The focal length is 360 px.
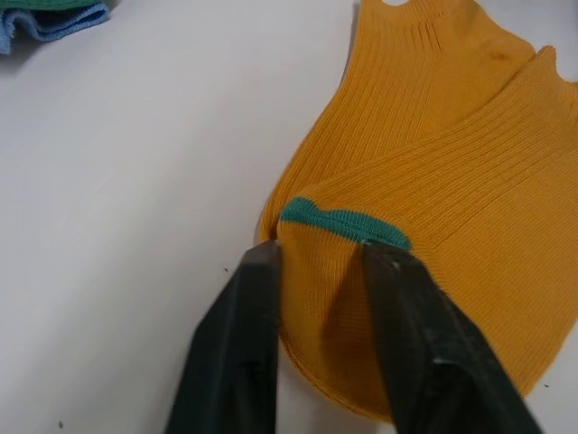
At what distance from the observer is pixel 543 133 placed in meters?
0.142

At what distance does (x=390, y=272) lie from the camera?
76 mm

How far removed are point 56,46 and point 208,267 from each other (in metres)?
0.119

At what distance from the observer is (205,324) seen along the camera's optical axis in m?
0.069

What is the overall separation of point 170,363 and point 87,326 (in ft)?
0.082

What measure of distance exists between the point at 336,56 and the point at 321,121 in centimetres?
5.1

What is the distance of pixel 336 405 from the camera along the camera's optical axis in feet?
0.284

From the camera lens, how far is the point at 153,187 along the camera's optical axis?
11.8 centimetres

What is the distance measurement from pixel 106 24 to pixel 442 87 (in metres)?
0.150

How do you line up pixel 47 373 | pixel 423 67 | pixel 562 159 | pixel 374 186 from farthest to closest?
1. pixel 423 67
2. pixel 562 159
3. pixel 374 186
4. pixel 47 373

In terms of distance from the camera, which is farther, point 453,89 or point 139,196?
point 453,89

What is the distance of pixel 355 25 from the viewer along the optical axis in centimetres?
17.9

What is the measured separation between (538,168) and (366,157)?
6.7cm

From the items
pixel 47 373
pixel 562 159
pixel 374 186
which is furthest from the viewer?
pixel 562 159

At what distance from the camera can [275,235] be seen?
111mm

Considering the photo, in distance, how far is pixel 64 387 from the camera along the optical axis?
88 millimetres

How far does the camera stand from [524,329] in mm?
102

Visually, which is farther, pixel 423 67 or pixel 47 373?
pixel 423 67

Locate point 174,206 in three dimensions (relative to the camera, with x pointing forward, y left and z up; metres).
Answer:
(0.115, 0.037, 0.003)

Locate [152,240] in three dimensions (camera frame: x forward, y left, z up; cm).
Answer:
(10.9, 4.2, -0.8)

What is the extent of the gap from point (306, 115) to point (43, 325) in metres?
0.110

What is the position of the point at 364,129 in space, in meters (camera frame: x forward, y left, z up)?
(0.131, -0.027, 0.032)

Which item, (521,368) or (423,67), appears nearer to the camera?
(521,368)
